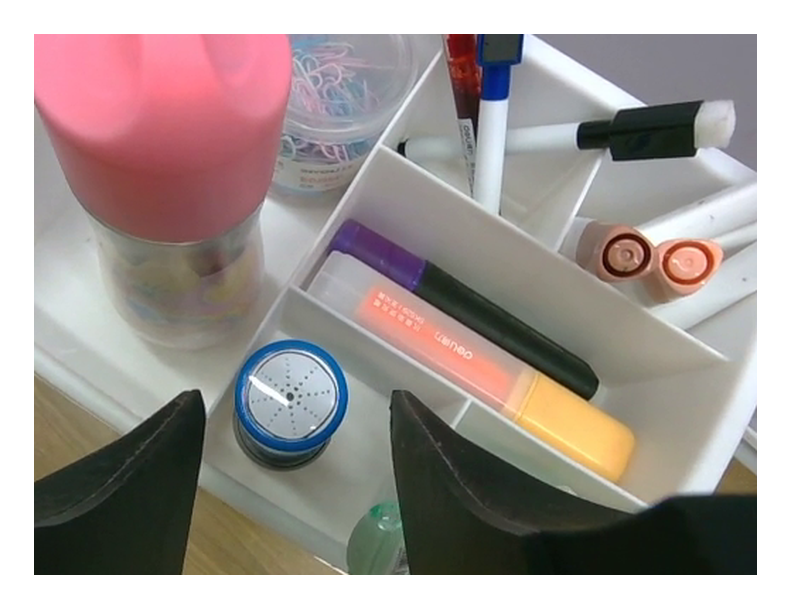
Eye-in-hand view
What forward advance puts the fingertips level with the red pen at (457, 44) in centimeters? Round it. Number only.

10

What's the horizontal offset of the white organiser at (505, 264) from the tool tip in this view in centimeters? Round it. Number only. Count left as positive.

-7

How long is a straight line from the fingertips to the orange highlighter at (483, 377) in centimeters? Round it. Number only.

6

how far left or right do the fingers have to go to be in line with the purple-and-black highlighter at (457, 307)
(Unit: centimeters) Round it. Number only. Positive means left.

-5

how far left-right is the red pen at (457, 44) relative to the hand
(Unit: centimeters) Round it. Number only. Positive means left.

-5

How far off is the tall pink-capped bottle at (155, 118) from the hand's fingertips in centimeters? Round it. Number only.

9

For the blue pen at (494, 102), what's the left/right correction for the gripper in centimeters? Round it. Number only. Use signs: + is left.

-6

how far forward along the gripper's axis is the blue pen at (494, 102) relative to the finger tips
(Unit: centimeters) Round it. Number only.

9

